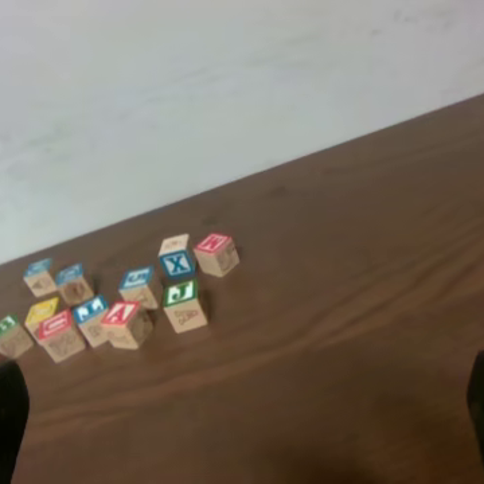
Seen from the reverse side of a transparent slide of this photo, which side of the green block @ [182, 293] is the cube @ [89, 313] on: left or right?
right
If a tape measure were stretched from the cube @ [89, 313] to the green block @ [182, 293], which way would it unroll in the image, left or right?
right
